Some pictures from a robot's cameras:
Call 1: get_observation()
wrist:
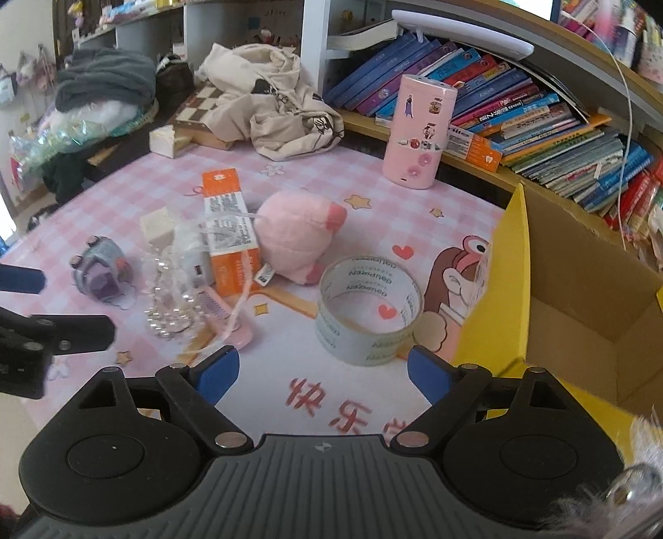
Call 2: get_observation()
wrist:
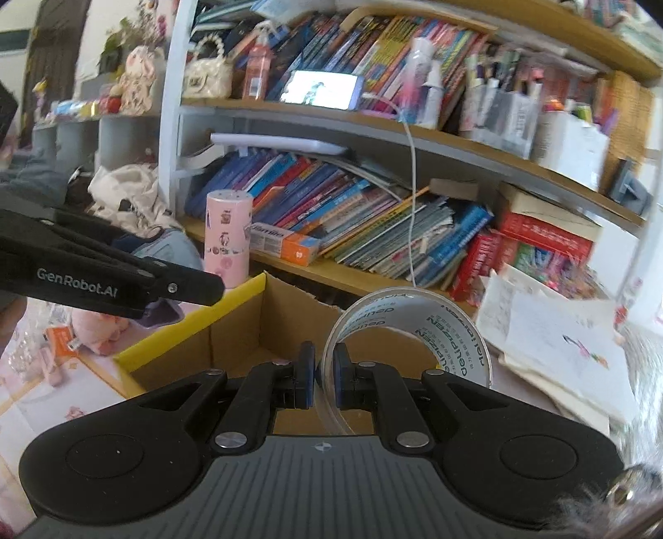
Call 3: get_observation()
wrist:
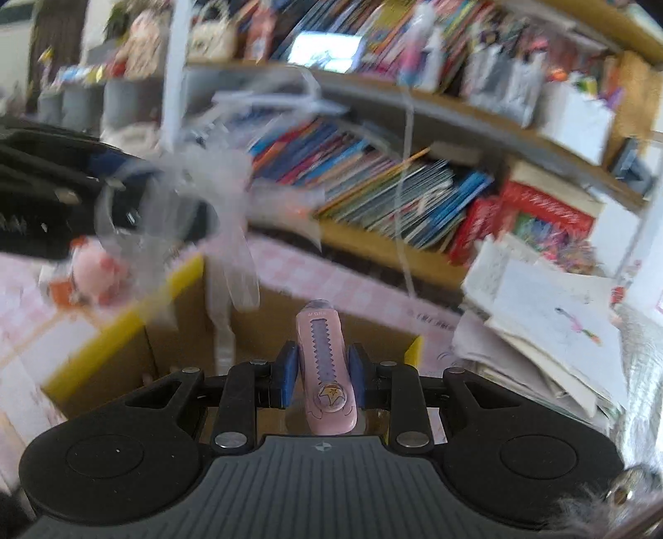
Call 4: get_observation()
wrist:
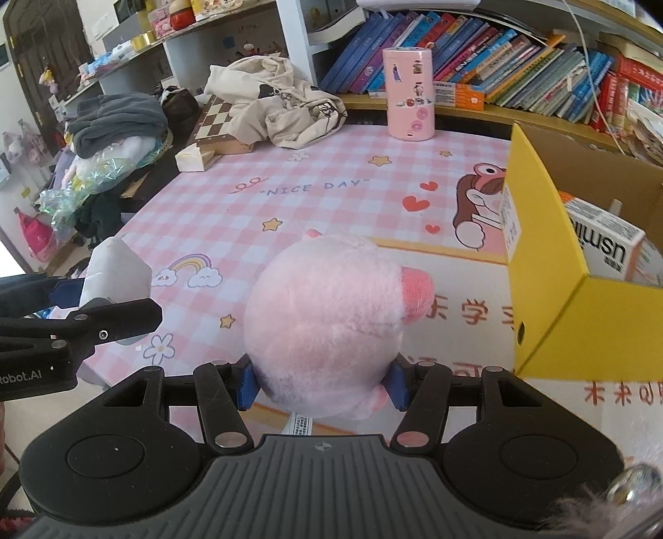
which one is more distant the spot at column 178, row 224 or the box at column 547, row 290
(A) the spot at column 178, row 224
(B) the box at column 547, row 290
(A) the spot at column 178, row 224
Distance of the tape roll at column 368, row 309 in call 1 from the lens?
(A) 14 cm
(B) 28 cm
(B) 28 cm
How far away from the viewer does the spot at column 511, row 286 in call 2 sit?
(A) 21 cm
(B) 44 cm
(B) 44 cm
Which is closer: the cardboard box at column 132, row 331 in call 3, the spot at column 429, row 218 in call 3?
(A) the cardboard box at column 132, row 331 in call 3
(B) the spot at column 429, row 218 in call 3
(A) the cardboard box at column 132, row 331 in call 3
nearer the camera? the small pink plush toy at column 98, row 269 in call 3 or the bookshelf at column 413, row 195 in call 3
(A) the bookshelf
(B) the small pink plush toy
(B) the small pink plush toy
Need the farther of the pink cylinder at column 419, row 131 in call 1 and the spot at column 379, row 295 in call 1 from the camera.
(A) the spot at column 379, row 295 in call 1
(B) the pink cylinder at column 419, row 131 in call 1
(B) the pink cylinder at column 419, row 131 in call 1
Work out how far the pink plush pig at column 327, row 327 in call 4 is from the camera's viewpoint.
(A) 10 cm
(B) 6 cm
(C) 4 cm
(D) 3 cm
(A) 10 cm
